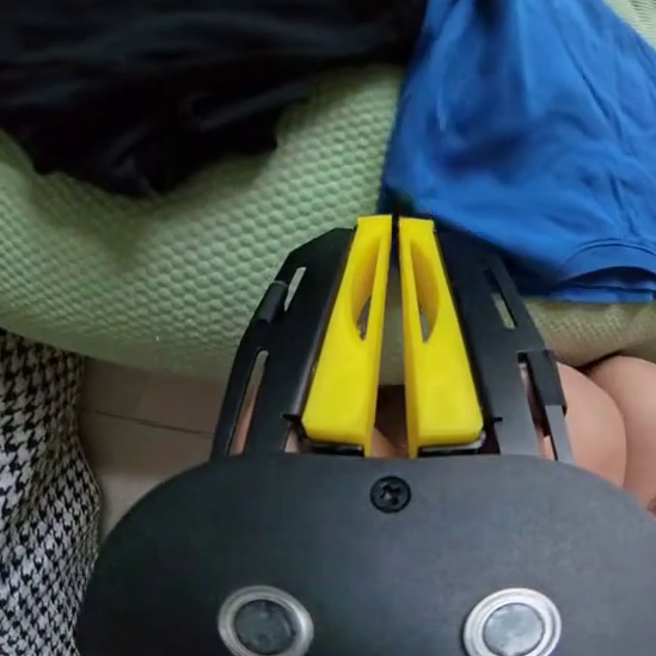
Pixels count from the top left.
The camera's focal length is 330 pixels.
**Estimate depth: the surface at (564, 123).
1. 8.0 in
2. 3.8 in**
1. 8.0 in

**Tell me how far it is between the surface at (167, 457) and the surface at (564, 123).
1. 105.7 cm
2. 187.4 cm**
1. 105.7 cm

